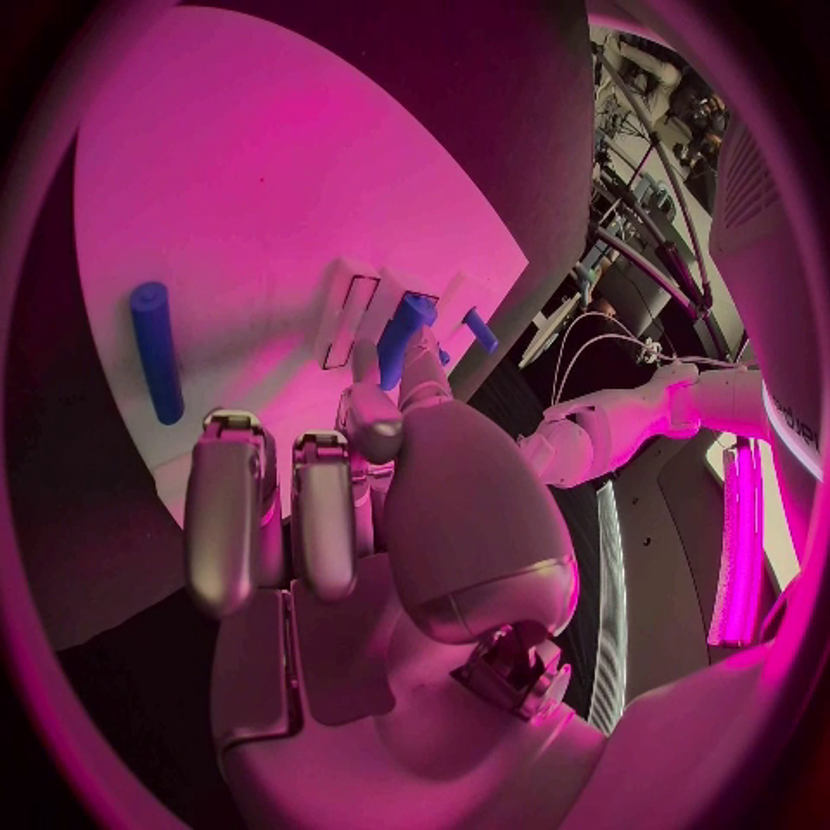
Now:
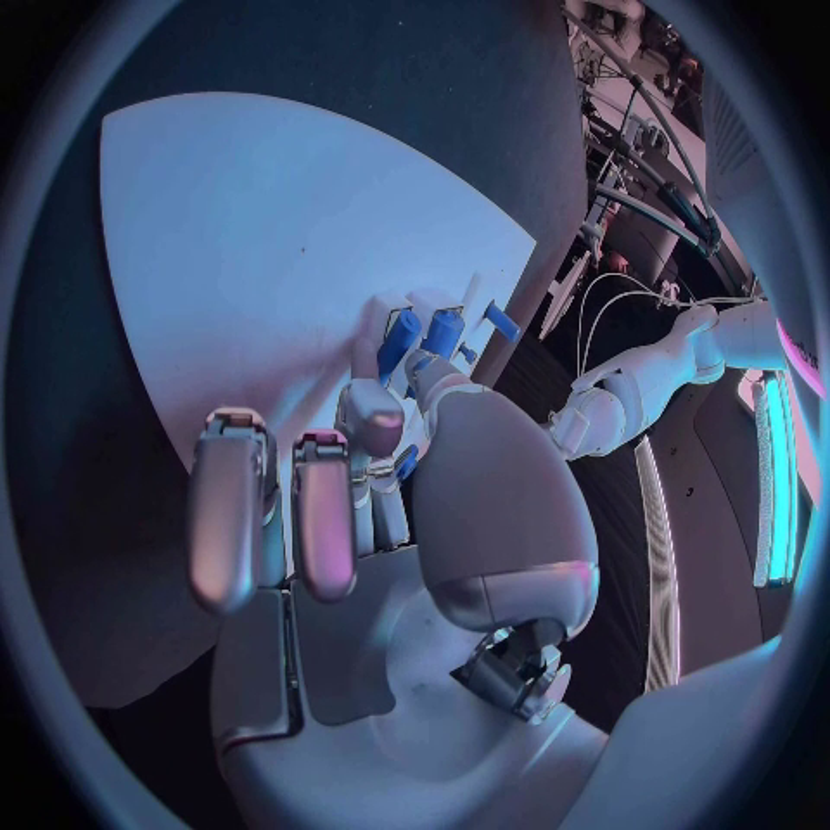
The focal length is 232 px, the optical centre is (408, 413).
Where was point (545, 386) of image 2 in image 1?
[518, 412]
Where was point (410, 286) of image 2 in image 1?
[383, 260]
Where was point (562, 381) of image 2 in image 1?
[535, 411]
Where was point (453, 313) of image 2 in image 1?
[427, 301]
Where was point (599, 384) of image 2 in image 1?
[571, 417]
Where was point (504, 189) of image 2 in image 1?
[501, 193]
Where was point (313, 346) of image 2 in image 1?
[266, 298]
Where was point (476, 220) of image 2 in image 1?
[467, 214]
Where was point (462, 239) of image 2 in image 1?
[449, 229]
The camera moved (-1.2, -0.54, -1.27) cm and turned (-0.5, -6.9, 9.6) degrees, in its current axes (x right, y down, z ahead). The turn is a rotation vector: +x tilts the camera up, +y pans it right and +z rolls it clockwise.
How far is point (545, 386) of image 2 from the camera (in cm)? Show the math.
Same point in image 1: (518, 412)
Lens distortion: too large to triangulate
Depth by eye ≈ 190.5 cm
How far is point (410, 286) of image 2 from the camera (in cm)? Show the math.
Same point in image 1: (383, 260)
Lens distortion: too large to triangulate
Depth by eye ≈ 13.8 cm
